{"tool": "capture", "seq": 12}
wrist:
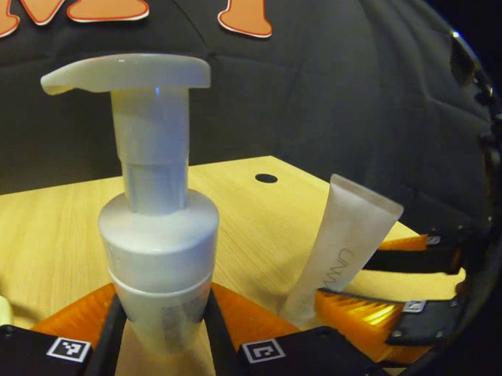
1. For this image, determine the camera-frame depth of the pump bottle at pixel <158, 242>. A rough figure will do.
71 mm
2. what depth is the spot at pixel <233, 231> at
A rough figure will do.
381 mm
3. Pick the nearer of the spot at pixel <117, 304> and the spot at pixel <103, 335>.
the spot at pixel <103, 335>
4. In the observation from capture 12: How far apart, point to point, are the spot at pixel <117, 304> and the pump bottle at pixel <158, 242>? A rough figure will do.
66 mm
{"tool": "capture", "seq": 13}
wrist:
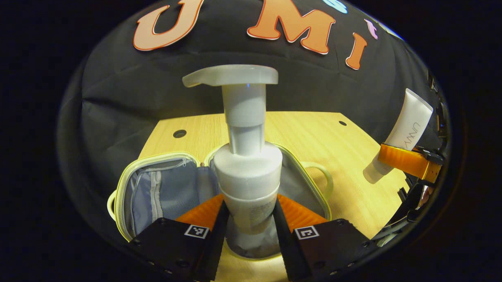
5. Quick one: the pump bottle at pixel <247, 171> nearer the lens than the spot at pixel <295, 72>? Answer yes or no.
yes
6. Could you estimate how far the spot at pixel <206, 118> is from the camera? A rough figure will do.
565 mm
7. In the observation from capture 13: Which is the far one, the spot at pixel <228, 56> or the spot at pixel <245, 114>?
the spot at pixel <228, 56>
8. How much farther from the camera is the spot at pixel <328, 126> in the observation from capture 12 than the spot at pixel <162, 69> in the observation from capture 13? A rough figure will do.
541 mm
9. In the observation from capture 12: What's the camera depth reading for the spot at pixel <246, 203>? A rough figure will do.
472 mm
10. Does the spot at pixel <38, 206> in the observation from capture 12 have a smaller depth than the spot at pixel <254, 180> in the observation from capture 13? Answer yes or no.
no
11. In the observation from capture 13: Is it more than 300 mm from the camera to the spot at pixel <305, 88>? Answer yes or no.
yes
